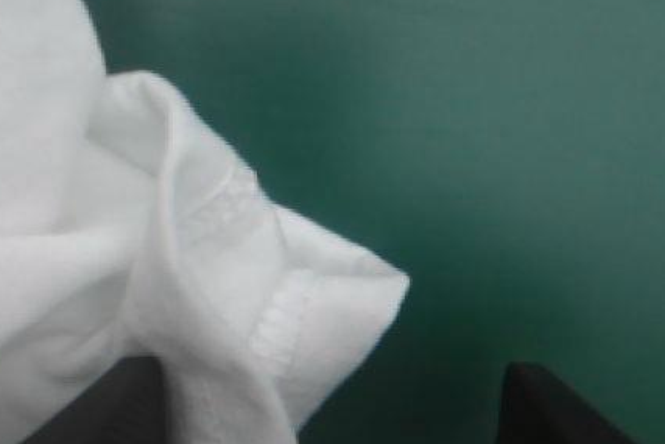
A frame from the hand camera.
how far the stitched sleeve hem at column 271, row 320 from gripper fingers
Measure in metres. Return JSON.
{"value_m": 0.019}
